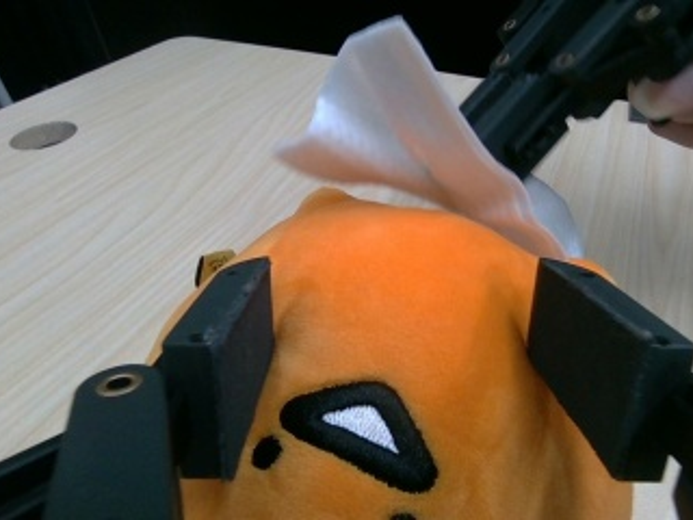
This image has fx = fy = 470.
Is it the case that the spot at <585, 404> is closer to the camera than the spot at <152, 61>? Reply YES or NO.
Answer:
YES.
depth from camera for the spot at <35, 384>
Use centimeters. Leave out the unit.
Answer:
20.6
Need the camera-distance difference: the spot at <131, 267> minus the spot at <284, 440>. Use centimeters. Leave out the unit.
Answer:
17.4
What depth does the camera see the spot at <280, 404> at (centimeters)? Leave out the unit.
Answer:
8.9
Is the spot at <681, 423> more than 4.5 centimetres from where the picture was taken? Reply YES or NO.
Answer:
YES.
